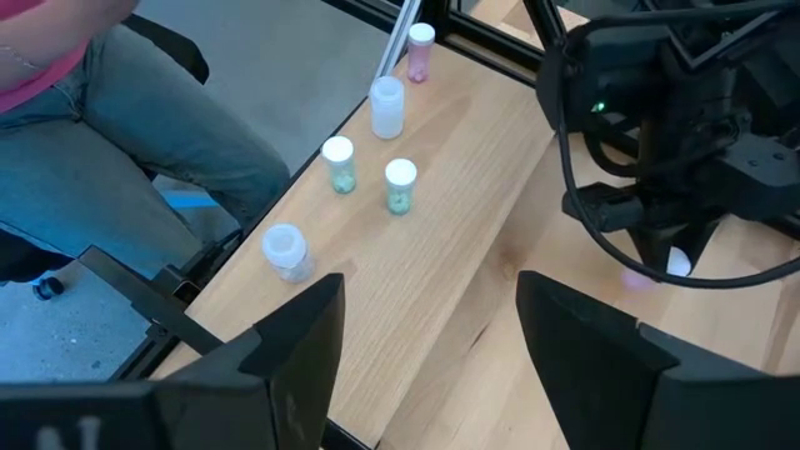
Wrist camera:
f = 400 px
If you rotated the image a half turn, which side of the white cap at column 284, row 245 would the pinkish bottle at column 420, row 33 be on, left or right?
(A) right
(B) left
B
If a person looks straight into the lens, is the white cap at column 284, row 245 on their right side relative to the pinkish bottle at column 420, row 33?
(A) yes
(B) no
A
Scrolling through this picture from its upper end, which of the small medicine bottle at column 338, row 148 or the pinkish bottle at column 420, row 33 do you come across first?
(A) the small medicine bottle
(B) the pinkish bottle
B
